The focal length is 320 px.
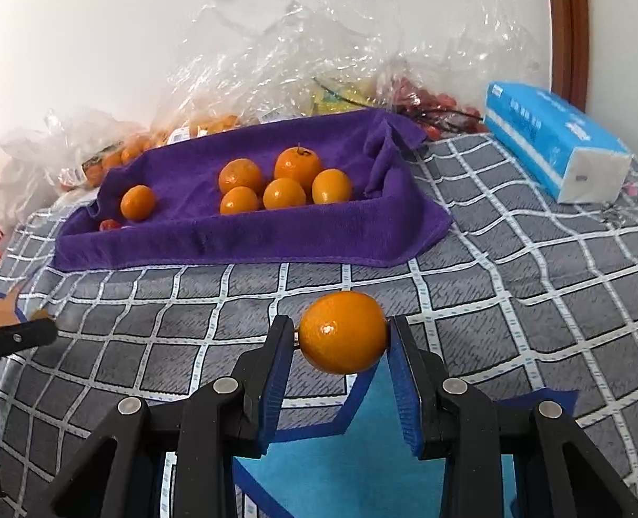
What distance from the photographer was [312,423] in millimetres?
133

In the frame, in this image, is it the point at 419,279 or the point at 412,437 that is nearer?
the point at 412,437

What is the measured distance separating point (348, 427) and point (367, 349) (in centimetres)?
4.8

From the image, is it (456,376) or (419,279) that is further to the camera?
(419,279)

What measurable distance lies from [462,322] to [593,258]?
0.364 feet

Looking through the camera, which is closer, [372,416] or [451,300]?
[372,416]

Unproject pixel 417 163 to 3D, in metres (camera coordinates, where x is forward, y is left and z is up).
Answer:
(0.300, -0.097, 0.094)

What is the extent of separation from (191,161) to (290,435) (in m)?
0.366

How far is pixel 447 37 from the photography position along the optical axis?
0.389 m

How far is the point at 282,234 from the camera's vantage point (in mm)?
215

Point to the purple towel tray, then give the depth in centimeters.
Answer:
(250, 237), 22.0 centimeters

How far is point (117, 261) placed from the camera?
0.250 m

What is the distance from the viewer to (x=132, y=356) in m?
0.180

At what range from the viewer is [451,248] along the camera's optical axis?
19.8 centimetres

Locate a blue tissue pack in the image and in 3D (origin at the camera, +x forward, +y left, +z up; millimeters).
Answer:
(555, 143), at (195, -187, 91)

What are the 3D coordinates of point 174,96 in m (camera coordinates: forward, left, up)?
(0.432, 0.235, 0.253)

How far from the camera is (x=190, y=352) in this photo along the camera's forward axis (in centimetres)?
17.7

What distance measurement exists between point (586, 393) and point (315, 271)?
0.176 m

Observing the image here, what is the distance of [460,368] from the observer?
5.43 inches
